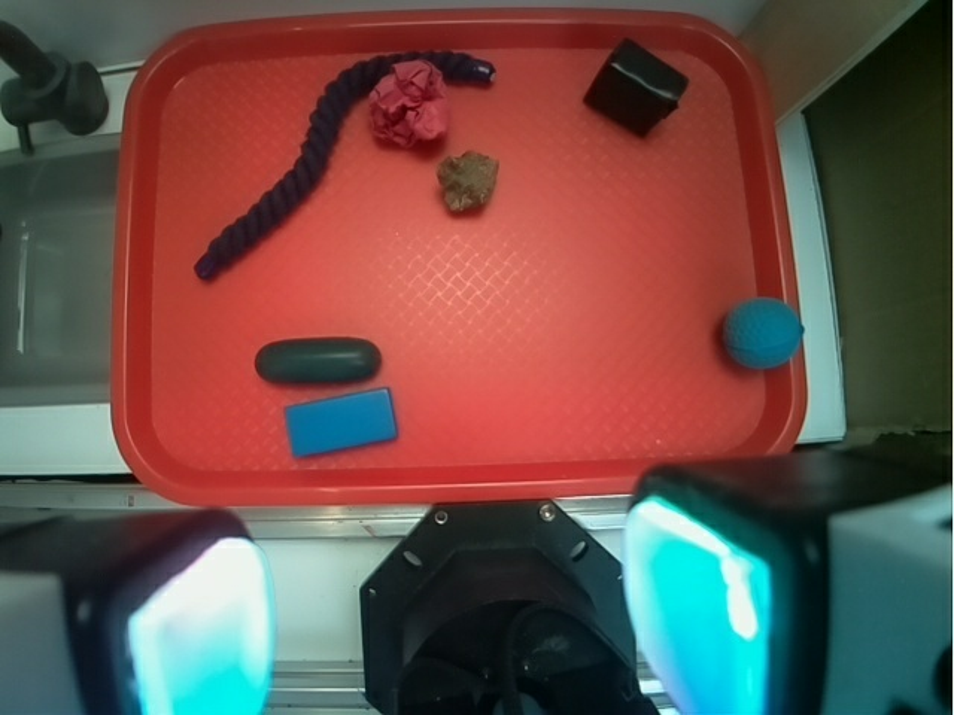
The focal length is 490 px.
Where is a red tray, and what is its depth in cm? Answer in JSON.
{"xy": [544, 326], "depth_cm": 29.9}
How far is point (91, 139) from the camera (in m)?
0.30
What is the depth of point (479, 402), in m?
0.29
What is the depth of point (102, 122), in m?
0.30
